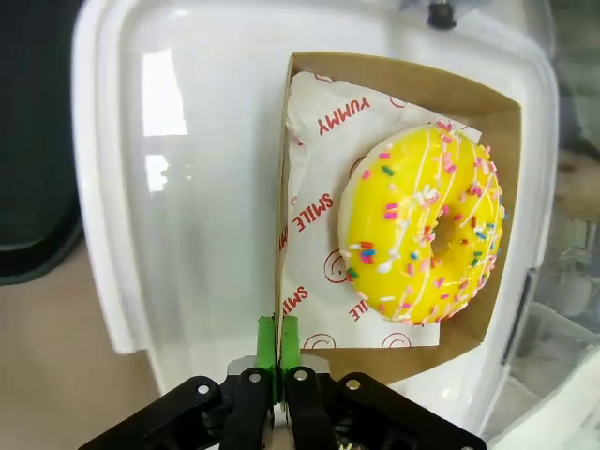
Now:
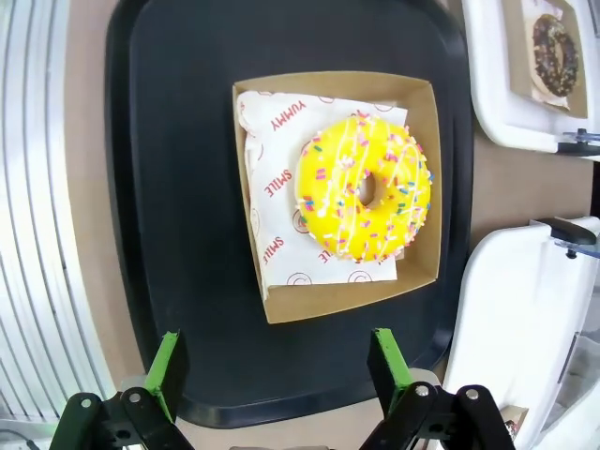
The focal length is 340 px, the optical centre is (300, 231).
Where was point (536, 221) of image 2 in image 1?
out of view
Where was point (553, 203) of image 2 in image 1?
out of view
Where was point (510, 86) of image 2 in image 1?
out of view
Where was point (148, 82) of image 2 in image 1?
out of view
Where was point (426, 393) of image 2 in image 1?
on the gripper
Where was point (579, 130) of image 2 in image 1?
out of view
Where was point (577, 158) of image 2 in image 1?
out of view
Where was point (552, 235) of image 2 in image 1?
out of view
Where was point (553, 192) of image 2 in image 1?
out of view
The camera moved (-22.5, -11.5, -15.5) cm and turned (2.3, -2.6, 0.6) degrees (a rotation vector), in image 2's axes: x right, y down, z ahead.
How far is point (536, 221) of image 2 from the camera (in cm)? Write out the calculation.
Match in image 1: out of view, so can't triangulate
Depth: about 30.4 cm
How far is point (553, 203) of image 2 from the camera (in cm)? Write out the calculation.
Match in image 1: out of view, so can't triangulate
Depth: about 31.9 cm
